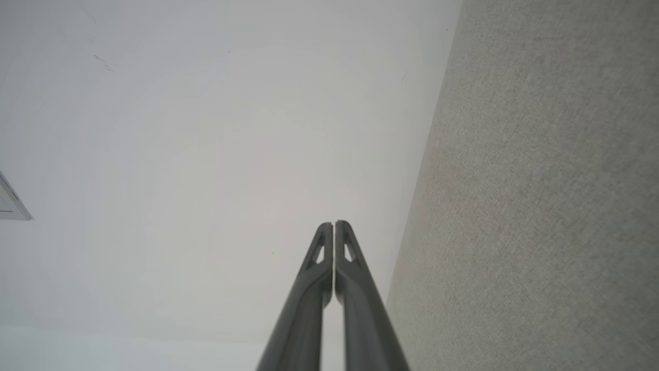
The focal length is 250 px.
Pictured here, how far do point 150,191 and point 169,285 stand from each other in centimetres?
26.7

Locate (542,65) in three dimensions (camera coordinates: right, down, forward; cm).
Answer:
(14.5, -8.0, 16.7)

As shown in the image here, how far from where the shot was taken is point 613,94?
4.78 inches

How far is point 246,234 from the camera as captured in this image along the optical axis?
1.993 ft

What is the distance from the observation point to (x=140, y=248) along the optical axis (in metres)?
0.60

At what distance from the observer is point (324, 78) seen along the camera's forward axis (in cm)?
48.1

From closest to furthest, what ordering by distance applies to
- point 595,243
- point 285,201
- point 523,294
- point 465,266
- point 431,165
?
point 595,243
point 523,294
point 465,266
point 431,165
point 285,201

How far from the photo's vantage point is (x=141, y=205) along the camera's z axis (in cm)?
55.7

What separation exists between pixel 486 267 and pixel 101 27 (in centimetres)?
65.2

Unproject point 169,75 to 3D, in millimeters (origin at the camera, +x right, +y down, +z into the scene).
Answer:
(-287, -196, 456)

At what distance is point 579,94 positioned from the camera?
0.460 feet

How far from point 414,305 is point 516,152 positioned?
28.9 centimetres

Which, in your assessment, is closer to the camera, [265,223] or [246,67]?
[246,67]

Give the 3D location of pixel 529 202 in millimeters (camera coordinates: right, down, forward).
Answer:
(139, 13, 174)

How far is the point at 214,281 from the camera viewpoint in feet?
2.15

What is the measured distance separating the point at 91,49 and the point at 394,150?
58.6 centimetres

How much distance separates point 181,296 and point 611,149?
82.0 centimetres

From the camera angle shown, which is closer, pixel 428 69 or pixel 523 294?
pixel 523 294

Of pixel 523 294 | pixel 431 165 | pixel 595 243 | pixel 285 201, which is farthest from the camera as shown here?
pixel 285 201

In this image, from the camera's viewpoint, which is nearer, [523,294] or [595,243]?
[595,243]

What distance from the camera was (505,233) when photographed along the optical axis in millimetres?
196

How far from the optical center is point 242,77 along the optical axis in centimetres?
47.2

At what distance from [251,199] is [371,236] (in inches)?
11.64
